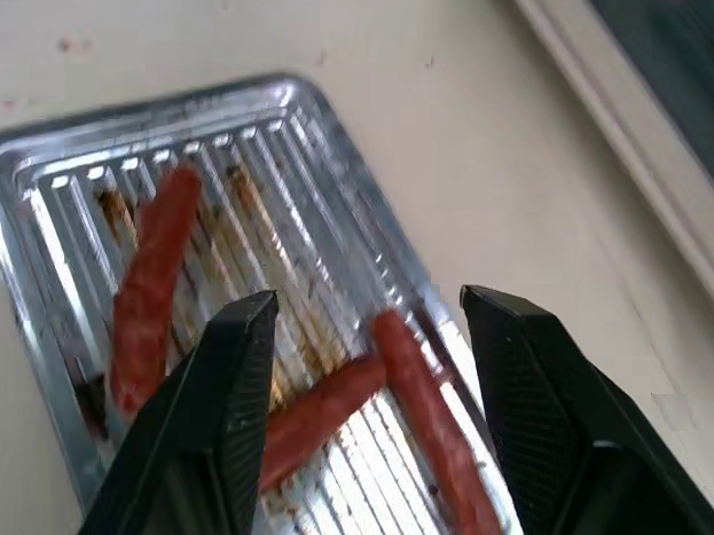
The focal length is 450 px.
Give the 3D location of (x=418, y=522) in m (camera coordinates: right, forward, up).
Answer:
(0.024, 0.177, -0.100)

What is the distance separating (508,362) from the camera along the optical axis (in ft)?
0.252

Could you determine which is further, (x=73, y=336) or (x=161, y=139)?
(x=161, y=139)

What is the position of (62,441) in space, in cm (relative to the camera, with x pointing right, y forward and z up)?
(-9.7, 14.7, -5.8)

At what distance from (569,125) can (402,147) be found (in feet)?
0.382

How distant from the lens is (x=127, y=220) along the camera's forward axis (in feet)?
0.583

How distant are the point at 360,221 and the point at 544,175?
4.77 inches

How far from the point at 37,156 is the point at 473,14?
10.32 inches

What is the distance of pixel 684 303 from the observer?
0.841 ft

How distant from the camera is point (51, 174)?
0.568 feet

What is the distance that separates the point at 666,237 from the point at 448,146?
142 mm

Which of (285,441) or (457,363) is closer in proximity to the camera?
(285,441)

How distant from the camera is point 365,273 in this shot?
20.4cm

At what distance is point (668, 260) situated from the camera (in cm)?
26.3

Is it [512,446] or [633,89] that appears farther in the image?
[633,89]

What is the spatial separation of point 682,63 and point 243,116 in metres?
0.215

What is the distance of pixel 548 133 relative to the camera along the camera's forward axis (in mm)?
272

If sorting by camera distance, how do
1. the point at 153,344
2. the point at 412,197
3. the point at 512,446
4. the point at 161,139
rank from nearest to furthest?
1. the point at 512,446
2. the point at 153,344
3. the point at 161,139
4. the point at 412,197

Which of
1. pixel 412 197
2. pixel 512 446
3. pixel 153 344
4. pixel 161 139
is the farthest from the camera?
pixel 412 197

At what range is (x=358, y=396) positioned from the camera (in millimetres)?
172

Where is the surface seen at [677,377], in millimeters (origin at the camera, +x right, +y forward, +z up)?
(168, 239, -58)

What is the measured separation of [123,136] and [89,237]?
4.5 cm

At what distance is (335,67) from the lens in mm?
244
